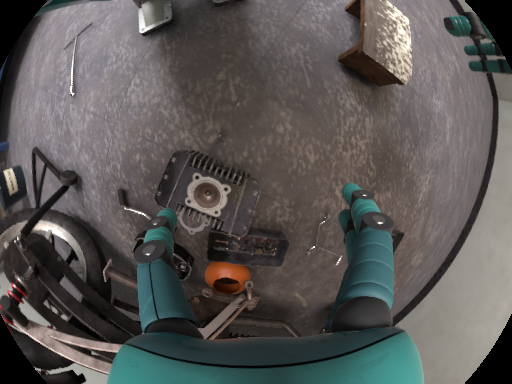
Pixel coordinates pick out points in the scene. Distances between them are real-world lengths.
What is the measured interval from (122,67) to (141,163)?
28.9cm

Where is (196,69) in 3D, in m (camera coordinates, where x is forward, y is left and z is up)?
(0.310, 0.139, 0.286)

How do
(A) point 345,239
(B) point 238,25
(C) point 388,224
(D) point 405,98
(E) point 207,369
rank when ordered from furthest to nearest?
(D) point 405,98 > (B) point 238,25 > (A) point 345,239 > (C) point 388,224 > (E) point 207,369

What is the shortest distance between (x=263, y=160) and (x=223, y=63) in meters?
0.257

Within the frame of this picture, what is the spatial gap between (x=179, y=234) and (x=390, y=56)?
2.385 feet

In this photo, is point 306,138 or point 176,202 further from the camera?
point 306,138

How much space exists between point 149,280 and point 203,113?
0.376 meters

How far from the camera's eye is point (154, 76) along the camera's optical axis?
0.301 metres

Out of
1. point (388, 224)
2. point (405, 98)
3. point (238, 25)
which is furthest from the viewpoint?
point (405, 98)

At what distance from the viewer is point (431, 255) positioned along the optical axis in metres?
0.712

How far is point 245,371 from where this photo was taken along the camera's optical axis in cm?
1.8

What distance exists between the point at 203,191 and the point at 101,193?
0.385 metres

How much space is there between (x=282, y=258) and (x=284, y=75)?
47.8 centimetres

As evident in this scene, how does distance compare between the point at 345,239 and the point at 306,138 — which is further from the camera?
the point at 306,138

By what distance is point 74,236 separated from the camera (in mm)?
323

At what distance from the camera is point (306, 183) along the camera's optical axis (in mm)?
431

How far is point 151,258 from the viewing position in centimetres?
6.8

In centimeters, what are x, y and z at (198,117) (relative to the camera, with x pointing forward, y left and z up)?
(35.3, 13.3, 17.2)

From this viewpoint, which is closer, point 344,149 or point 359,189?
point 359,189

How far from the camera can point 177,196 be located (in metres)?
0.338

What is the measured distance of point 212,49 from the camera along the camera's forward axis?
29.5 cm

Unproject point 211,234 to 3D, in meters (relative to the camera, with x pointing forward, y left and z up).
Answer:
(0.450, 0.123, -0.117)

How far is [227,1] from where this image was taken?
227 millimetres
